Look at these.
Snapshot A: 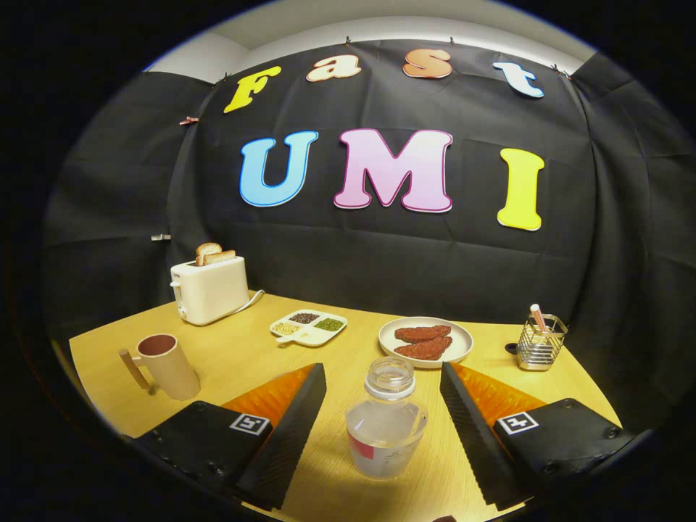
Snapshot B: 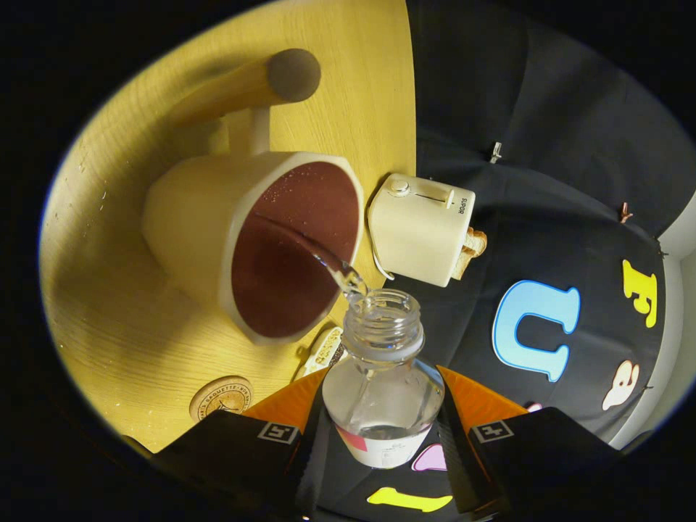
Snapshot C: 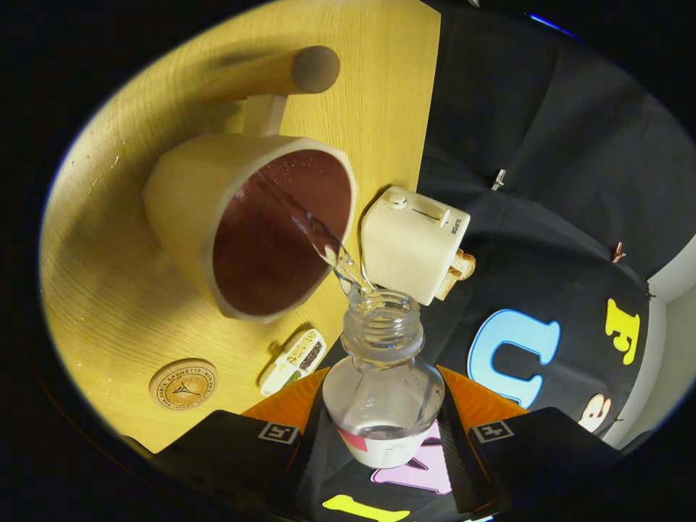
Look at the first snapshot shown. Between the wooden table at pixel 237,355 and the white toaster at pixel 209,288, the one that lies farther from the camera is the white toaster.
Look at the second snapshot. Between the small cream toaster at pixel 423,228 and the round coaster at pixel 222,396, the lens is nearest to the round coaster.
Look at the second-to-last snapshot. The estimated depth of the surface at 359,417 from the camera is 0.087 meters.
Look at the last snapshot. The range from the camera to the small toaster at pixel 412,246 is 0.352 meters.
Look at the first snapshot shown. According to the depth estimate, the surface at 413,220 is 0.650 meters from the camera.
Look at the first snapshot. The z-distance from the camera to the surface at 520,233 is 0.559 meters.
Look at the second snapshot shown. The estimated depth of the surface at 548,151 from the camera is 0.621 meters.
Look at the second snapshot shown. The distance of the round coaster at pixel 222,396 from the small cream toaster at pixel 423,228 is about 0.364 meters.
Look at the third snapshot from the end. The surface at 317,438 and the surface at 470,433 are 0.253 meters apart.
